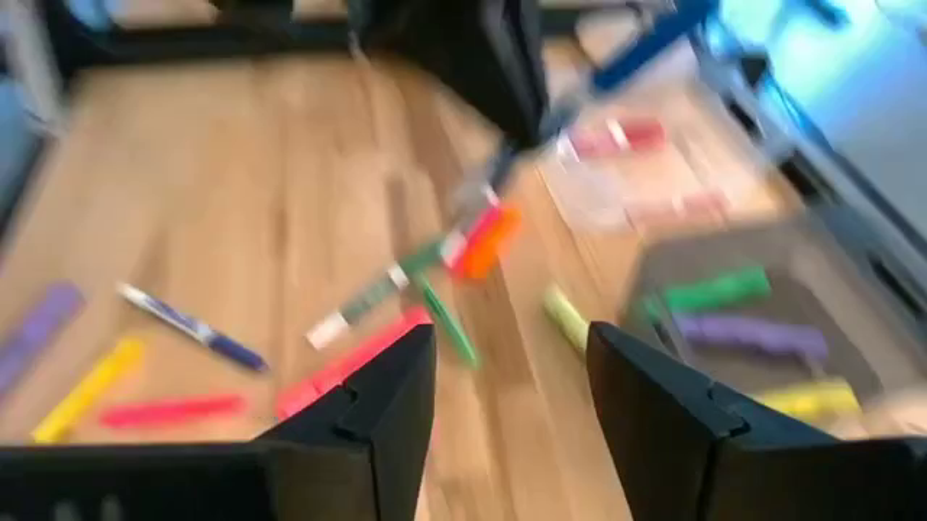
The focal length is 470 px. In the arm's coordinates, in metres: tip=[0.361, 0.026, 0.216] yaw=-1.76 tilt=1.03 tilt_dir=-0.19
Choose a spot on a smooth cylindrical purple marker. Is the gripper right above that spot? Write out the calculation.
Smooth cylindrical purple marker: pixel (784, 339)
Going straight down, the gripper lands at: (492, 519)
Error right in the image ≈ 0.220 m
Error up in the image ≈ 0.115 m
Image right, in the arm's axes = (cos(yaw), sin(yaw)) = (cos(-1.76), sin(-1.76)) = (-0.188, -0.982)
Image up, in the arm's axes = (-sin(yaw), cos(yaw)) = (0.982, -0.188)
Move = error right × image right + error up × image up = 0.220 × (-0.188, -0.982) + 0.115 × (0.982, -0.188) = (0.072, -0.238) m
Target = tip + move = (0.361, 0.026) + (0.072, -0.238) = (0.433, -0.212) m
Length of the move = √(0.072² + (-0.238)²) = 0.249 m
Lined up (within 0.02 m)? 0.249 ≥ 0.02, so no
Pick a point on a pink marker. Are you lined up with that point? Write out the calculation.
Pink marker: pixel (162, 413)
Going straight down, the gripper lands at: (492, 519)
Error right in the image ≈ -0.217 m
Error up in the image ≈ 0.058 m
Image right, in the arm's axes = (cos(yaw), sin(yaw)) = (cos(-1.76), sin(-1.76)) = (-0.188, -0.982)
Image up, in the arm's axes = (-sin(yaw), cos(yaw)) = (0.982, -0.188)
Move = error right × image right + error up × image up = -0.217 × (-0.188, -0.982) + 0.058 × (0.982, -0.188) = (0.098, 0.202) m
Target = tip + move = (0.361, 0.026) + (0.098, 0.202) = (0.459, 0.228) m
Length of the move = √(0.098² + 0.202²) = 0.225 m
Lined up (within 0.02 m)? 0.225 ≥ 0.02, so no
